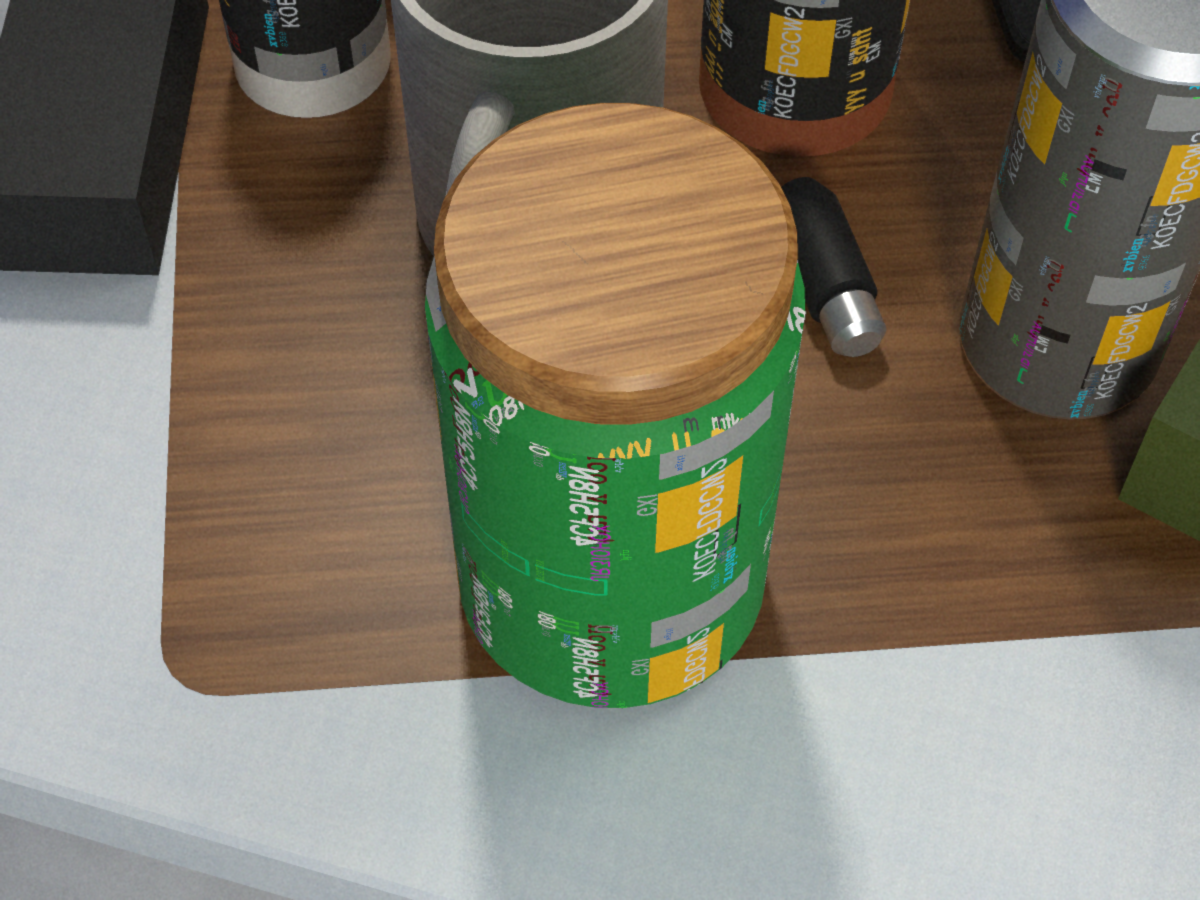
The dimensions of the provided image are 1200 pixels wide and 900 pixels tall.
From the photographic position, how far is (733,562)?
1.439ft

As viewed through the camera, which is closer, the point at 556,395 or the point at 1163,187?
the point at 556,395

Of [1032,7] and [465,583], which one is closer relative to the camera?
[465,583]

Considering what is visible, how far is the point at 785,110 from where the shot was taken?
0.558 metres

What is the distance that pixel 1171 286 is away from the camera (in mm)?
480

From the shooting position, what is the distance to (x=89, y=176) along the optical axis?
0.527 metres

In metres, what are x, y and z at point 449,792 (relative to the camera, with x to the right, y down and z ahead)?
(-0.035, 0.079, 0.473)

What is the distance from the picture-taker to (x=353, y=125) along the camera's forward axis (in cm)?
57.9

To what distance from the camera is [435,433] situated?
0.524 metres

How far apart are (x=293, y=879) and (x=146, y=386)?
0.138 metres

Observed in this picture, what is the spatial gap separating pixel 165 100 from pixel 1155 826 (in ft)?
1.032

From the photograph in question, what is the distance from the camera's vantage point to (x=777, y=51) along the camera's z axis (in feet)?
1.770

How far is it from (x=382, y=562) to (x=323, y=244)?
101 millimetres

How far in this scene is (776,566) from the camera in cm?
50.4

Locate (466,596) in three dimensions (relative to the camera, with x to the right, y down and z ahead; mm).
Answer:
(-31, 34, 476)

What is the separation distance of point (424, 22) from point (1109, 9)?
15.4 centimetres

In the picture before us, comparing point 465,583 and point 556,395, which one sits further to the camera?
point 465,583
